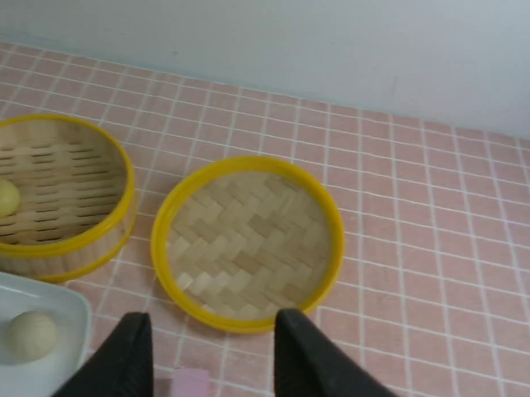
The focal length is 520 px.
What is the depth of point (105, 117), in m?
0.781
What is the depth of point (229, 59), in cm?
82.0
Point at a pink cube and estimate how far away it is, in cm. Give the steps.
Position in the image: (188, 384)
Opposite edges: (170, 389), (208, 389)
Apparent size = 208 - 170 = 38 px
Actual size ~ 3.6 cm
Depth = focal length * actual size / apparent size = 520 * 3.6 / 38 = 49.3 cm
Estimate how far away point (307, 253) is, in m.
0.586
